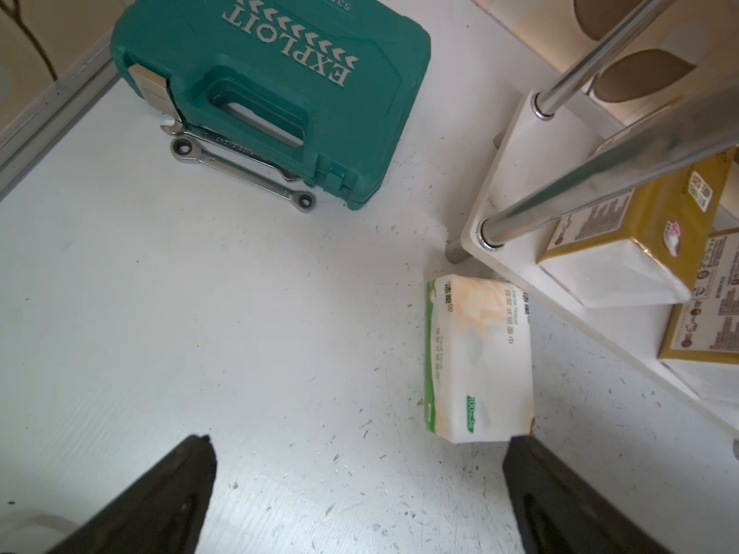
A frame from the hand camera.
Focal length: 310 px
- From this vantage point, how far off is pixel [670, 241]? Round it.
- 9 inches
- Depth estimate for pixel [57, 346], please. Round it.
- 9 inches
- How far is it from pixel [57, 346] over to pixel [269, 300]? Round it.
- 6 inches
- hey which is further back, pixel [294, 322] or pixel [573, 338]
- pixel [573, 338]
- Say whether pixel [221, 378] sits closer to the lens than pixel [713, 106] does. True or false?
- false
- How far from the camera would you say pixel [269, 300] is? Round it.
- 11 inches
